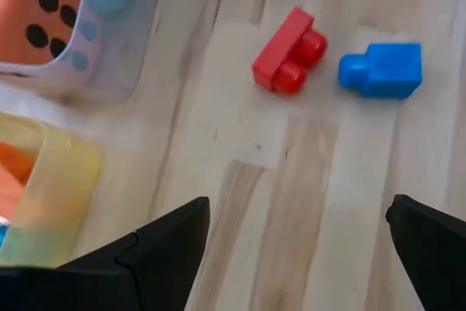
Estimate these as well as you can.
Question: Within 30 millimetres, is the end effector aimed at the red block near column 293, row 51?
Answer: no

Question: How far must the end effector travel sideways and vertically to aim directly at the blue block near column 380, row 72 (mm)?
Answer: 69 millimetres to the right / 44 millimetres up

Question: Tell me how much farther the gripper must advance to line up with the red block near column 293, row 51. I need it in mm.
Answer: 143 millimetres

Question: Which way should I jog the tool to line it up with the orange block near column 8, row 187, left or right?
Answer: left

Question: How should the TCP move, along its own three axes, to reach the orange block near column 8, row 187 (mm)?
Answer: 223 millimetres to the left / 42 millimetres down / 104 millimetres forward

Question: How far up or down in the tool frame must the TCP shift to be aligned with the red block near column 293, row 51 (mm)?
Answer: 59 millimetres up

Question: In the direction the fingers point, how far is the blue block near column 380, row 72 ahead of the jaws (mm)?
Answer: 118 millimetres

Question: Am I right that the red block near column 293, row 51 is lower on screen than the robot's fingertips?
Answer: no

